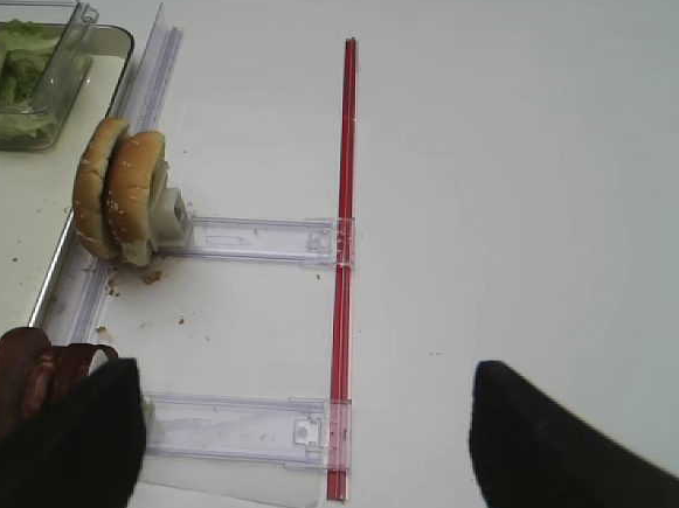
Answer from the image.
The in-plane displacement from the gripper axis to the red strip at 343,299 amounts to 0.025m right and 0.098m down.
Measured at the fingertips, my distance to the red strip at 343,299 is 0.259m.
